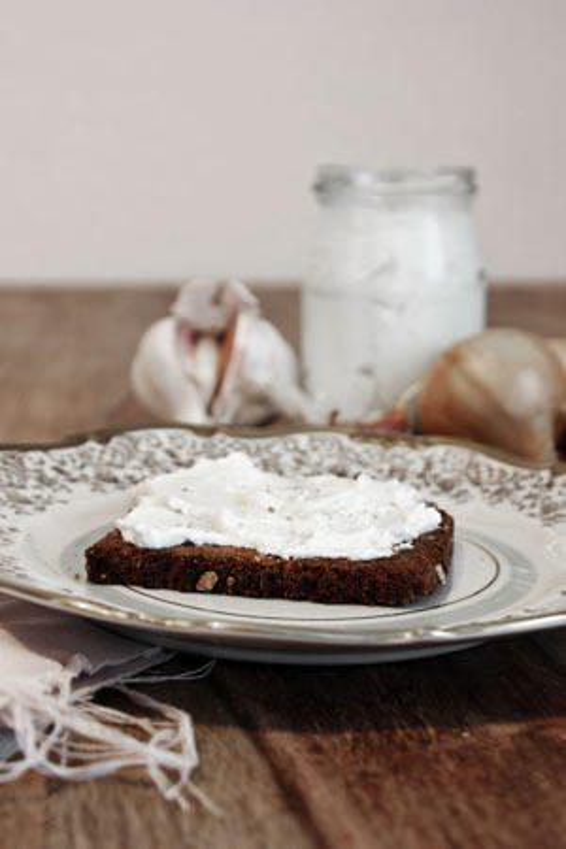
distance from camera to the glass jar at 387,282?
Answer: About 72.9 cm.
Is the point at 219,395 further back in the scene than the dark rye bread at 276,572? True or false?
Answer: True.
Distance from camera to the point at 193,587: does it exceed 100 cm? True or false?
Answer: False.
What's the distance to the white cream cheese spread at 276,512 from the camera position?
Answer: About 51.1 cm.
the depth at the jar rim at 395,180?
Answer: About 72.8 cm.
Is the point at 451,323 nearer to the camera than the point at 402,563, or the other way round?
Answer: The point at 402,563.
